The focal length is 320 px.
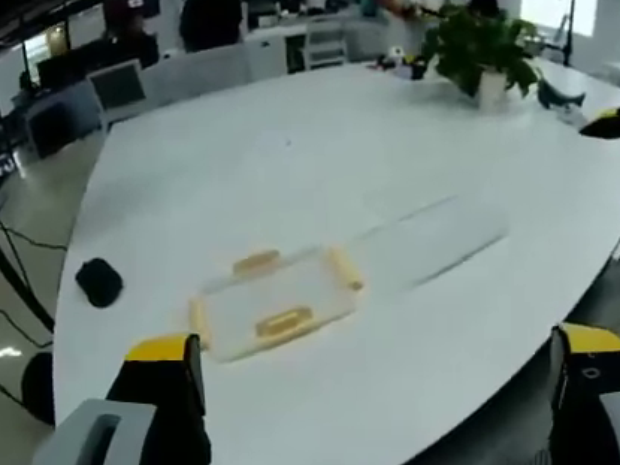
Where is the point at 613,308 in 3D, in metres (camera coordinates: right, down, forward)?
(0.336, 0.108, 0.231)

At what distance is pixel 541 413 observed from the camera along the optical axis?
20.8cm

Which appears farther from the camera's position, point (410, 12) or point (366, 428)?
point (410, 12)

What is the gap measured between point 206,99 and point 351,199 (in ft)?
2.563

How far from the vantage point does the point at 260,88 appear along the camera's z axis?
1012 mm

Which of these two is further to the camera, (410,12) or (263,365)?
(410,12)

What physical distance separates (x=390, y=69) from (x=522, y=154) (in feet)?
2.469

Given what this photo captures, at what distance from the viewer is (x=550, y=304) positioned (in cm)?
29.1

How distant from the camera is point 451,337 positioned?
0.971ft

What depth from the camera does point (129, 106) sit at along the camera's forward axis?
5.606 ft

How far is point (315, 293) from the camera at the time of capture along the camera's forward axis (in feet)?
1.202

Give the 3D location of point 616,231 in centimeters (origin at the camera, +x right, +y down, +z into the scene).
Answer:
(49.2, 2.0, 33.8)

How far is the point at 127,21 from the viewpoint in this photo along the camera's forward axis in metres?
1.471

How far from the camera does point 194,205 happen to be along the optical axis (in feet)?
1.727

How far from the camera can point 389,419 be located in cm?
24.6

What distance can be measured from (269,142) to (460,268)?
48.4cm

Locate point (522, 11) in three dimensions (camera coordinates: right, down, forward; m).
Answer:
(3.594, -3.876, 3.613)

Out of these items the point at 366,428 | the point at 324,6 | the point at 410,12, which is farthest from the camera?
the point at 324,6

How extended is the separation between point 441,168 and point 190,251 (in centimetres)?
45.0

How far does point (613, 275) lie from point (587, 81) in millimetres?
1516

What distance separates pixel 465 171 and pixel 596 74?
4964 millimetres

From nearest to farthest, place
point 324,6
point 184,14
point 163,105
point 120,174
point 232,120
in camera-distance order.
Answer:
point 120,174 < point 232,120 < point 163,105 < point 184,14 < point 324,6

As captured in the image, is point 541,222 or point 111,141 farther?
point 111,141
